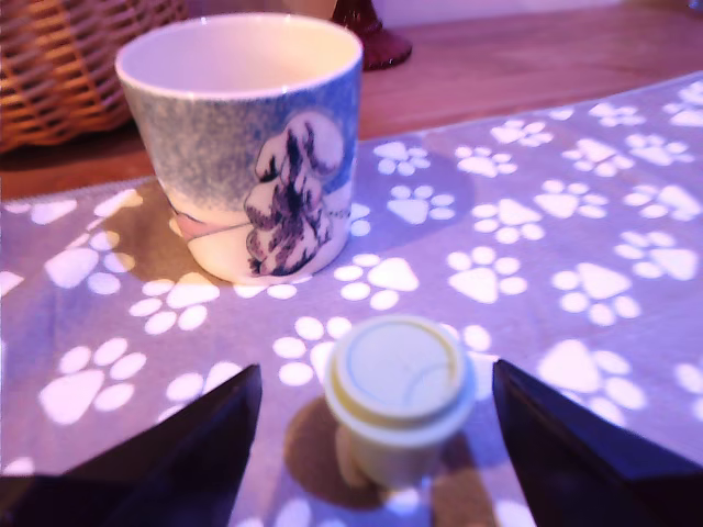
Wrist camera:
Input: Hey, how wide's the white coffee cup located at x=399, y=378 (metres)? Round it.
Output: About 0.03 metres.
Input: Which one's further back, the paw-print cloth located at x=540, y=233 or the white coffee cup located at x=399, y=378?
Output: The more distant is the paw-print cloth.
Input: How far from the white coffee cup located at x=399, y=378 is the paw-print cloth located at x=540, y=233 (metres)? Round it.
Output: It's about 0.14 metres.
